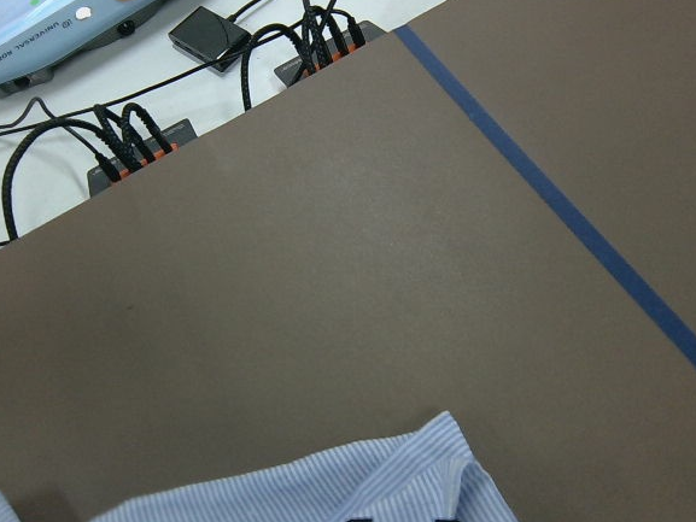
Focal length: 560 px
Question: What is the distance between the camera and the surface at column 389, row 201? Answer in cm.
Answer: about 29.6 cm

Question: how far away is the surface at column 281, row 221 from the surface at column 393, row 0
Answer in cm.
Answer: about 30.9 cm

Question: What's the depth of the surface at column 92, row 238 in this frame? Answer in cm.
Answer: about 31.8 cm

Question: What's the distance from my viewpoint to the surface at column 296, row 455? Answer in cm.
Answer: about 24.8 cm

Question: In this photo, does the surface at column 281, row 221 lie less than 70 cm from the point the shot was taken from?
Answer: yes

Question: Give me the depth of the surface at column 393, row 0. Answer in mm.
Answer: about 507 mm

